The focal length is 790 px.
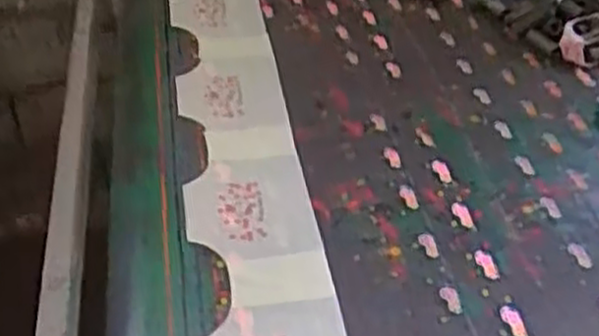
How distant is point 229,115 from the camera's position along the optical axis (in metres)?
0.994

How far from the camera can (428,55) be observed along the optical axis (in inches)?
42.64

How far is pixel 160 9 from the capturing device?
3.783ft

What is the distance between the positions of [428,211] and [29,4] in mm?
1250

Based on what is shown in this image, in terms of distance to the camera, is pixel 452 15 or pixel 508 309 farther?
pixel 452 15

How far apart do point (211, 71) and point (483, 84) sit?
0.366 meters

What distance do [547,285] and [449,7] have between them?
0.582 metres

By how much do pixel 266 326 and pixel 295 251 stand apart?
10.3cm

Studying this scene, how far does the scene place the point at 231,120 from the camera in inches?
38.80

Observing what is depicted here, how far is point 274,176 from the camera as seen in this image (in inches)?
35.50

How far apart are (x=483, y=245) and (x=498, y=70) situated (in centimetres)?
33.9

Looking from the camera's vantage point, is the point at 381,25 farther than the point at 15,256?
No

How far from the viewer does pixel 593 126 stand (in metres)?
0.998

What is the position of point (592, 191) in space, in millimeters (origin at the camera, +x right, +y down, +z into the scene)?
(336, 27, 894)

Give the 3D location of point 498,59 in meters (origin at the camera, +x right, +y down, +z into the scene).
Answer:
(0.275, -0.150, 1.085)

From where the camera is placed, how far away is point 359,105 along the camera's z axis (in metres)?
1.022

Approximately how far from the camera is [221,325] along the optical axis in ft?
2.396

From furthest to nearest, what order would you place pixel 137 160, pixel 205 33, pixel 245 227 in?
pixel 205 33, pixel 137 160, pixel 245 227

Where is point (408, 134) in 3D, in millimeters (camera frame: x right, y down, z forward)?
(136, -42, 974)

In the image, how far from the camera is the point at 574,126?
1002mm

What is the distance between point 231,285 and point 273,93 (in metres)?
0.333

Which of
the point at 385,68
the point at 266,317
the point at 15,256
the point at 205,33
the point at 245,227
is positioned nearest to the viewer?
the point at 266,317

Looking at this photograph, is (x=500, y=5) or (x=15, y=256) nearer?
(x=500, y=5)
